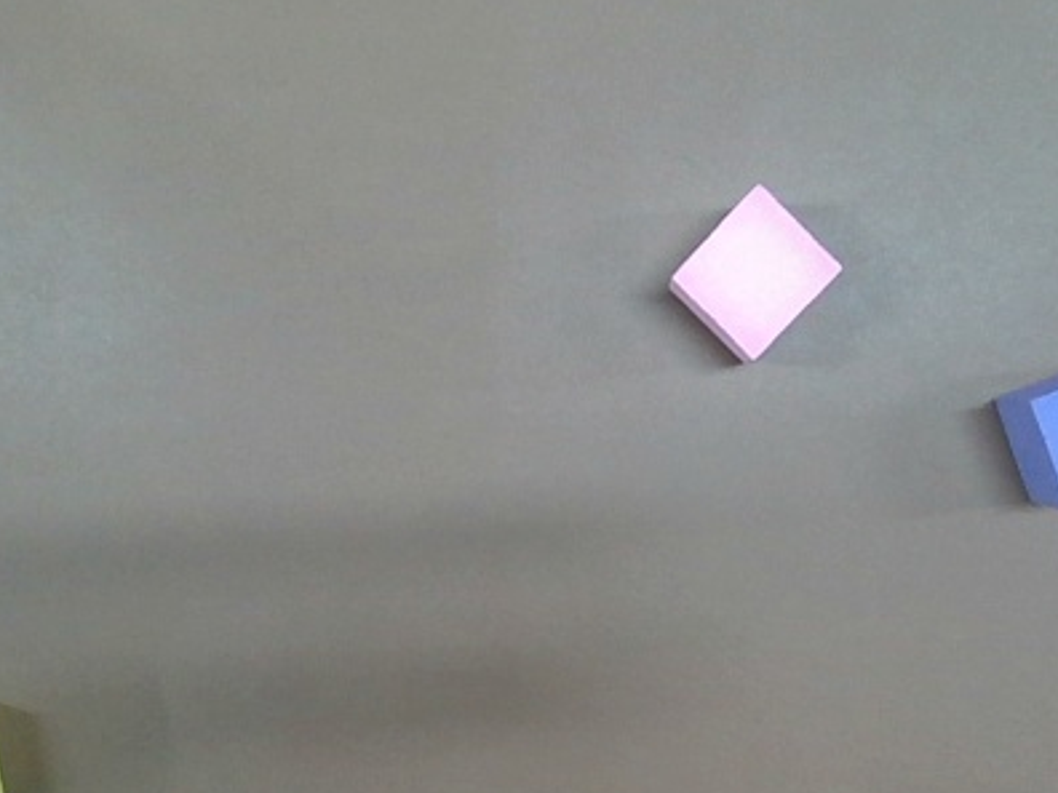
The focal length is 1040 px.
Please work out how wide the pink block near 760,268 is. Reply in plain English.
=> The real width of the pink block near 760,268 is roughly 6.6 centimeters.
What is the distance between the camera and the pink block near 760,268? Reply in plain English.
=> The pink block near 760,268 has a depth from the camera of 50.9 centimeters.
